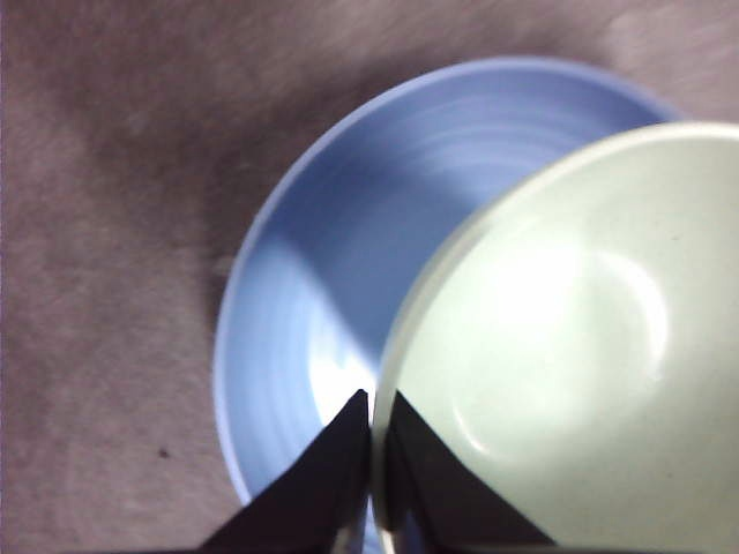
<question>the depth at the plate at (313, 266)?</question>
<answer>0.174m</answer>
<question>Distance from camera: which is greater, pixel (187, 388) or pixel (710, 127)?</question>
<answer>pixel (187, 388)</answer>
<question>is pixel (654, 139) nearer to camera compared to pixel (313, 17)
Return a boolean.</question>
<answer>true</answer>
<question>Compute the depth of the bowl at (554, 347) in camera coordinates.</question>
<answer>0.161m</answer>
